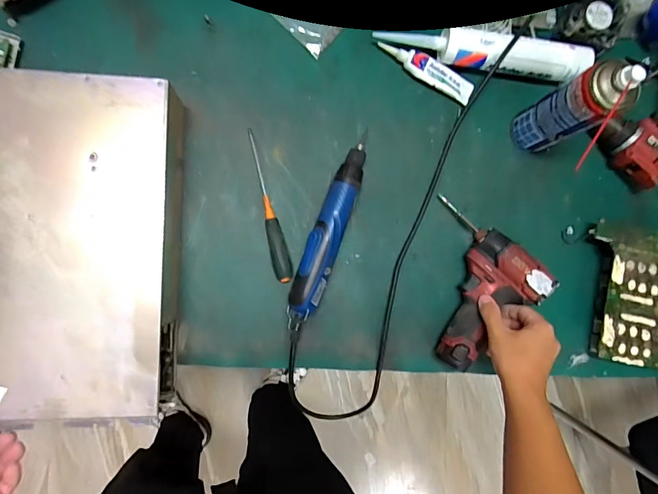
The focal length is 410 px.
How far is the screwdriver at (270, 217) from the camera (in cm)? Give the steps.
Edges: (248, 129), (287, 283)
Actual size across the line of sight ≈ 21.5 cm
Size in pixels = √((287 − 248)² + (283 − 129)²) = 159 px
Depth = focal length × actual size ÷ size in pixels = 410 × 21.5 ÷ 159 = 55.4 cm
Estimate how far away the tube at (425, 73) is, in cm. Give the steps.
Edges: (376, 41), (470, 96)
Actual size across the line of sight ≈ 15.7 cm
Size in pixels = √((470 − 376)² + (96 − 41)²) = 109 px
Depth = focal length × actual size ÷ size in pixels = 410 × 15.7 ÷ 109 = 59.1 cm
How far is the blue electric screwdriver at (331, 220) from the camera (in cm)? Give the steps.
Edges: (363, 133), (295, 329)
Actual size across the line of sight ≈ 28.3 cm
Size in pixels = √((363 − 295)² + (329 − 133)²) = 207 px
Depth = focal length × actual size ÷ size in pixels = 410 × 28.3 ÷ 207 = 56.1 cm
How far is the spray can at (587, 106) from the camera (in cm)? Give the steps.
Edges: (516, 146), (644, 66)
Actual size across the line of sight ≈ 19.1 cm
Size in pixels = √((644 − 516)² + (146 − 66)²) = 151 px
Depth = focal length × actual size ÷ size in pixels = 410 × 19.1 ÷ 151 = 51.9 cm
